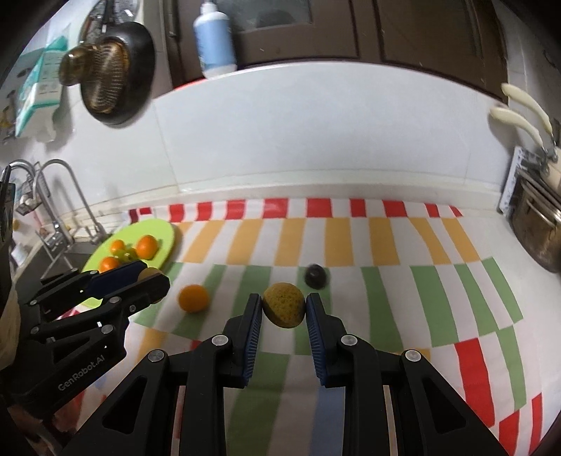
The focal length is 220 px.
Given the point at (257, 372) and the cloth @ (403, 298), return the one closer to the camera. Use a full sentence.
Depth-wise, of the point at (257, 372) and the cloth @ (403, 298), the nearer is the point at (257, 372).

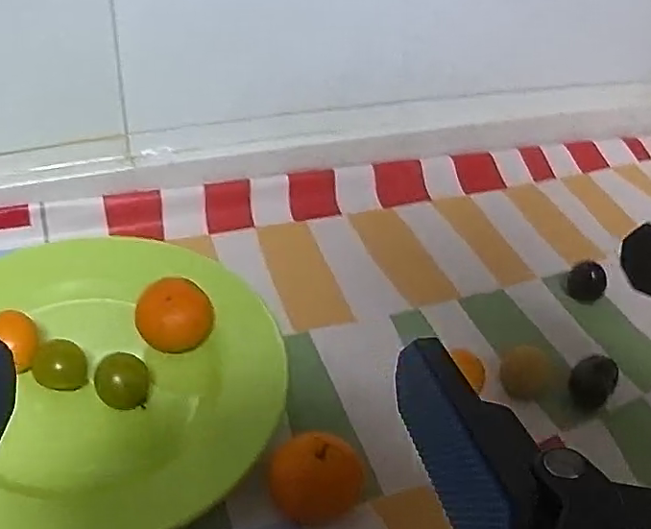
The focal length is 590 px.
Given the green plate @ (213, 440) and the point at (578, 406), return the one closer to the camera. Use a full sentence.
Depth-wise, of the green plate @ (213, 440) and the point at (578, 406), the nearer is the green plate @ (213, 440).

